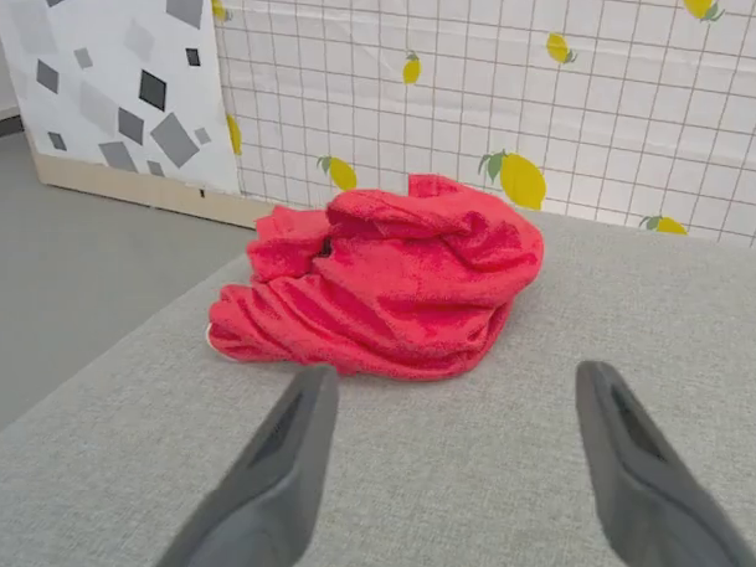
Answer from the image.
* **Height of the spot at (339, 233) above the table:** 0.059 meters.
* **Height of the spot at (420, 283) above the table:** 0.050 meters.
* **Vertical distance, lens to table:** 0.219 meters.
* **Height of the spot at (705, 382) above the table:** 0.000 meters.
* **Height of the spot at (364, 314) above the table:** 0.037 meters.
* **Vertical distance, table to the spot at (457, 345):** 0.024 meters.
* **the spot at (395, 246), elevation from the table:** 0.060 meters.
